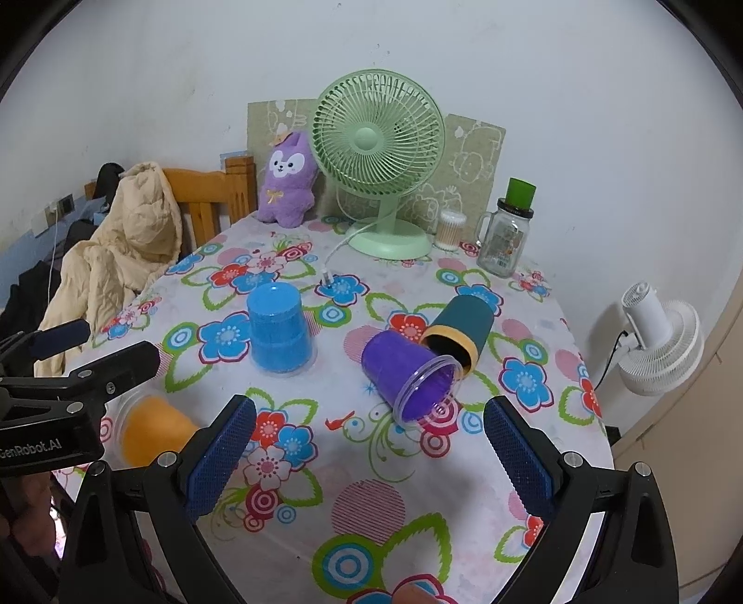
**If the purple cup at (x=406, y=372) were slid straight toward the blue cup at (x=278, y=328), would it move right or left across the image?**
left

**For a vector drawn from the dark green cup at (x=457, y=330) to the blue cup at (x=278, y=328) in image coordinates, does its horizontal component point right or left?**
left

